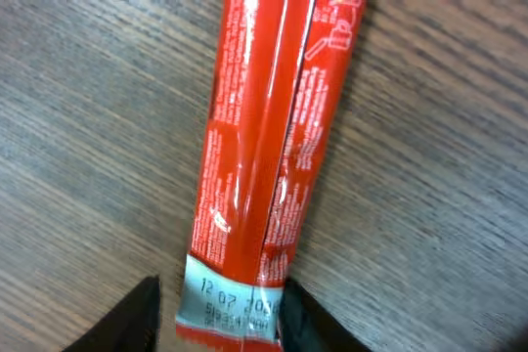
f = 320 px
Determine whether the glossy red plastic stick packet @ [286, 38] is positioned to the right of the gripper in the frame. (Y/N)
Y
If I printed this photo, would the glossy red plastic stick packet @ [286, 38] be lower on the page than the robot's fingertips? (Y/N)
N
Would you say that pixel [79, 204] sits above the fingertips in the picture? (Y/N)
Y
